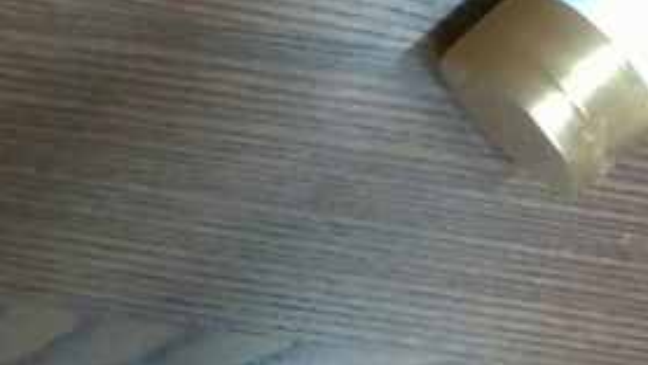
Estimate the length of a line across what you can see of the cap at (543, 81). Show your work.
True span ≈ 4.5 cm
Opposite edges: (487, 18), (614, 162)
Span in the image = √((614 - 487)² + (162 - 18)²) = 192 px
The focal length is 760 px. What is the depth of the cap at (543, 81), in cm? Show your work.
Distance = focal length · true span / span in the image = 760 · 4.5 / 192 = 17.8 cm
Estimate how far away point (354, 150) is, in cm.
22.2
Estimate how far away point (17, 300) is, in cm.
23.2
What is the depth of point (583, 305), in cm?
22.8
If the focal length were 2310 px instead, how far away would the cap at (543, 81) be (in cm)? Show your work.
Distance = focal length · true span / span in the image = 2310 · 4.5 / 192 = 54.1 cm
